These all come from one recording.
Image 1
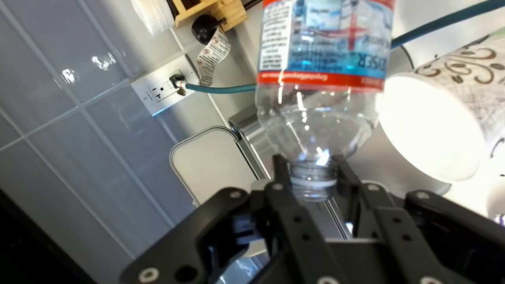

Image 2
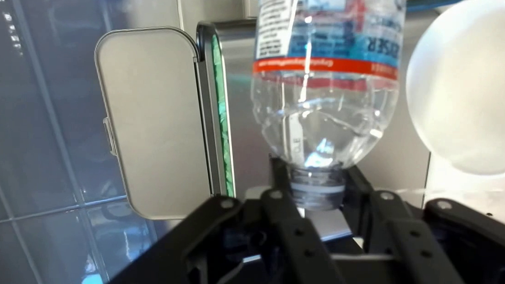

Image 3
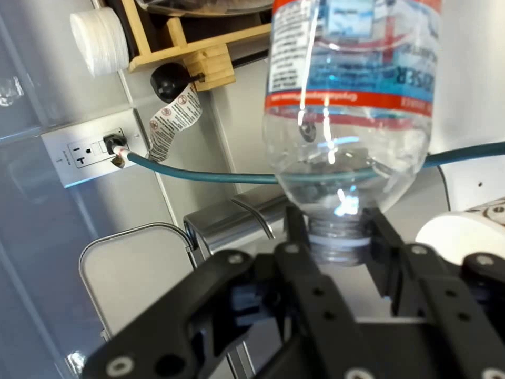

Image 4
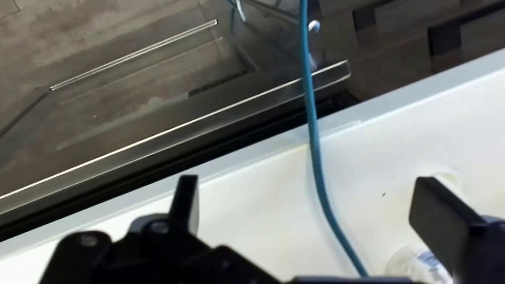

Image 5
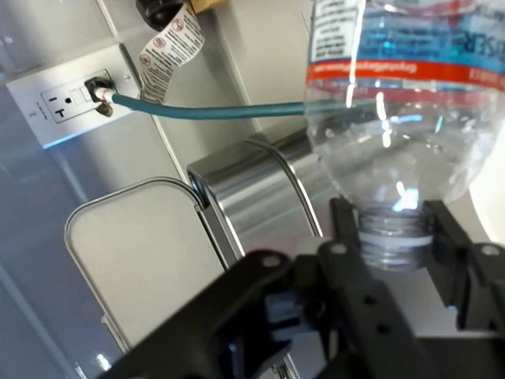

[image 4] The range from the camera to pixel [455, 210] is 13 cm.
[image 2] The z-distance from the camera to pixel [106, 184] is 56 cm.
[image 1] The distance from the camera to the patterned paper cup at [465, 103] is 17 cm.
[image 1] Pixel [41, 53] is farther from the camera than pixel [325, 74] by 33 cm.
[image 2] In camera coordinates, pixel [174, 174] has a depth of 40 cm.
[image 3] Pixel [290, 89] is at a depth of 15 cm.
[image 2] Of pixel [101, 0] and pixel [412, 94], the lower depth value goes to pixel [412, 94].
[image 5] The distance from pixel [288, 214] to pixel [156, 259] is 15 cm.
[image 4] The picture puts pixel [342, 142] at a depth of 35 cm.
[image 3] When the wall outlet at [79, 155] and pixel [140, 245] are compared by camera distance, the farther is the wall outlet at [79, 155].
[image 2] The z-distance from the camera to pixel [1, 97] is 46 cm.
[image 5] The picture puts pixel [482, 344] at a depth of 9 cm.
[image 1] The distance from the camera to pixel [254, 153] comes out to 32 cm.
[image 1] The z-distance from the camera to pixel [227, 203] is 11 cm.
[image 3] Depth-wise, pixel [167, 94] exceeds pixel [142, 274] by 8 cm.
